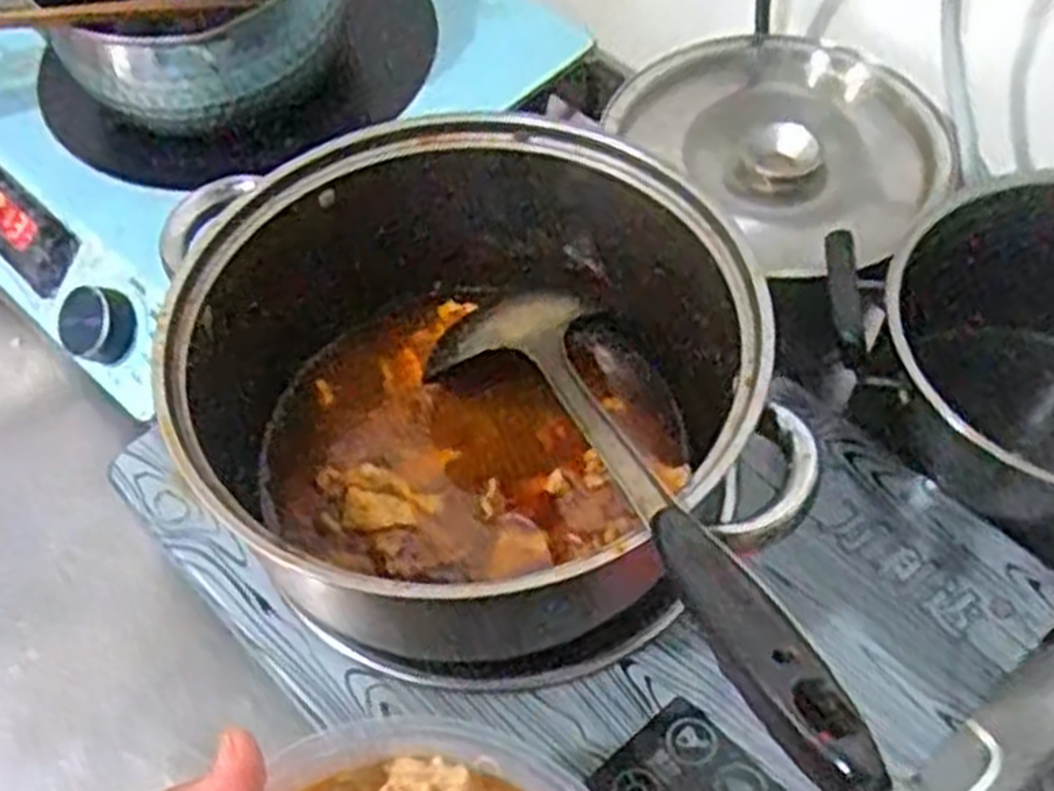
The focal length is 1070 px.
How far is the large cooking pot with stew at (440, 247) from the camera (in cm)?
48.8
